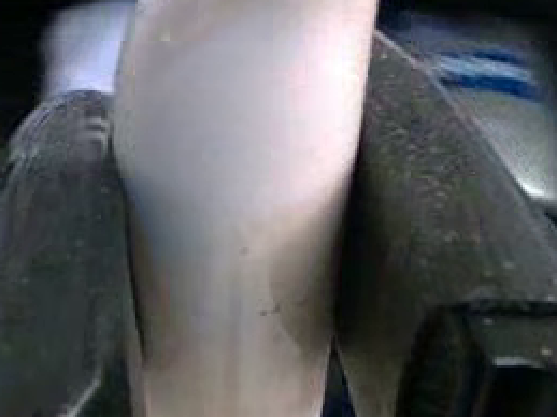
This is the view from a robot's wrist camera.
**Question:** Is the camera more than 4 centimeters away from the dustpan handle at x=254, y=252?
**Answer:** Yes.

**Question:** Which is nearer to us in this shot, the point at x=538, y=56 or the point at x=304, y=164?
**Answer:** point at x=304, y=164

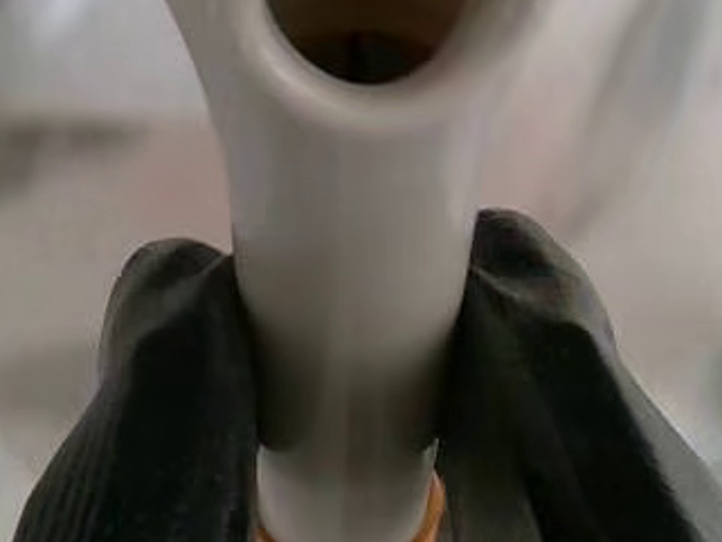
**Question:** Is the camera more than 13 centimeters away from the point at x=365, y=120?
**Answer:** No.

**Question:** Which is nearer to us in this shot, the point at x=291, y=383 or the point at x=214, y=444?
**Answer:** point at x=214, y=444

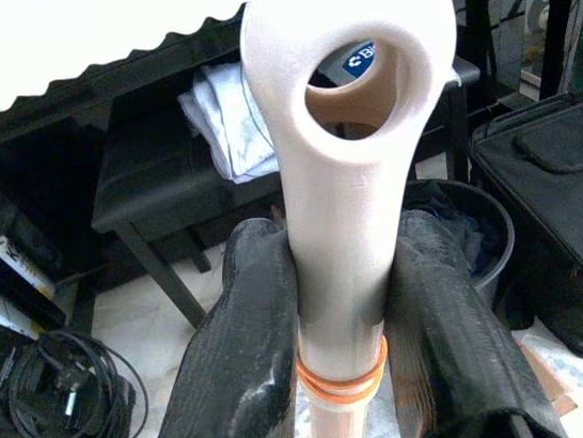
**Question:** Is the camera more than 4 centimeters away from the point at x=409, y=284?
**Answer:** Yes.

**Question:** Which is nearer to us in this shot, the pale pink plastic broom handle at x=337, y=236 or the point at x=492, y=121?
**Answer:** pale pink plastic broom handle at x=337, y=236

